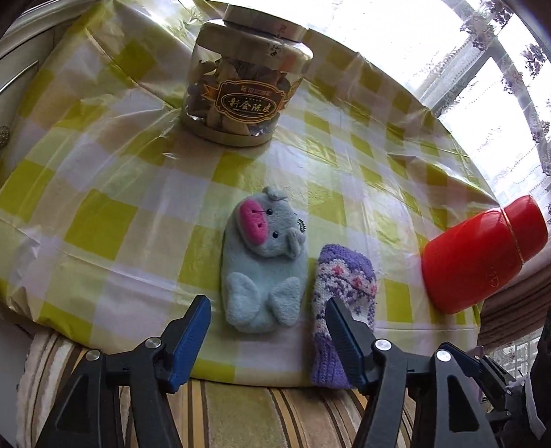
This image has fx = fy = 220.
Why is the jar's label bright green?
The label on the jar isn't bright green; it is dark with gold-coloured lettering and edging.
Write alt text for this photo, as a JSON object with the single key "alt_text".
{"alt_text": "A light blue plush animal item and a purple patterned fabric item lie on a shiny yellowish cloth, with a labelled jar and a red cylindrical object nearby and black gripper fingers in front."}
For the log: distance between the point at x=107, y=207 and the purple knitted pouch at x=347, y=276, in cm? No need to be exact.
22 centimetres
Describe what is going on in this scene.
Black gripper fingers reach in over a surface covered with a shiny, creased yellowish sheet. A pale blue plush animal item with a pink patch and a purple-and-white patterned fabric item lie on it, with a labelled jar behind them and a glossy red cylindrical object to the right. Striped fabric shows along the near edge.
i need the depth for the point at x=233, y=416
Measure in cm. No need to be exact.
10 centimetres
